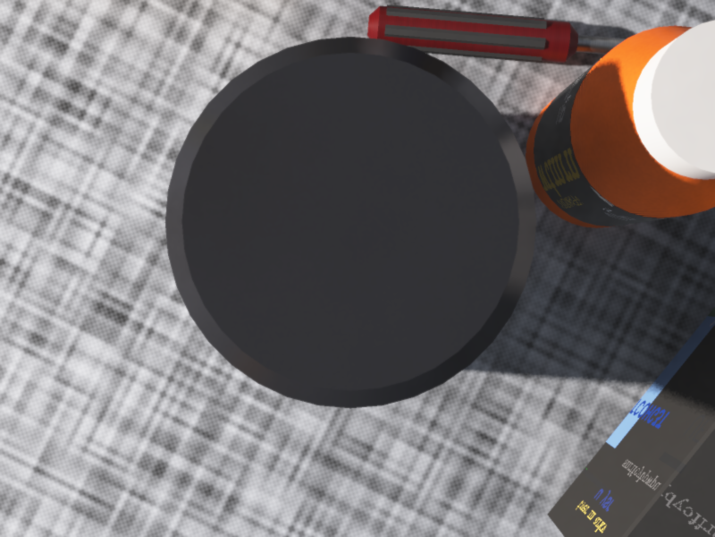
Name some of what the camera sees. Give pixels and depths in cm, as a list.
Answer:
- can (350, 222): 20.6 cm

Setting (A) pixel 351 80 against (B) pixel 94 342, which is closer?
(A) pixel 351 80

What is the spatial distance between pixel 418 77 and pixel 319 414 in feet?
0.456

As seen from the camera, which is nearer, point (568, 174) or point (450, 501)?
point (568, 174)

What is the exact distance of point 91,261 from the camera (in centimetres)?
31.6

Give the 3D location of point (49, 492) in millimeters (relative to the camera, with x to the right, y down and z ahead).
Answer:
(-92, 67, 316)

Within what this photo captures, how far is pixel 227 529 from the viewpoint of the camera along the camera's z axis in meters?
0.316

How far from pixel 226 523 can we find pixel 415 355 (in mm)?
135

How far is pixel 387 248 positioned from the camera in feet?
0.676

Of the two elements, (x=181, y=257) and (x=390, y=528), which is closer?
(x=181, y=257)

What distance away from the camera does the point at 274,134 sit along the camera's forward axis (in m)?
0.206

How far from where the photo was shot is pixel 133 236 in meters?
0.316

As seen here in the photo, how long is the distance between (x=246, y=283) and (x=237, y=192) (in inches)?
0.70

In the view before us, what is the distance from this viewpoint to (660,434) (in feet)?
0.919

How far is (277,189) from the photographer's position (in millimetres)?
206

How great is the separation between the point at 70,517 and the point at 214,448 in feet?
0.157

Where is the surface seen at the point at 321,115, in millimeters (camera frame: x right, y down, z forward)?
(-7, -30, 206)

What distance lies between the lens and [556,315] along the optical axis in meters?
0.316
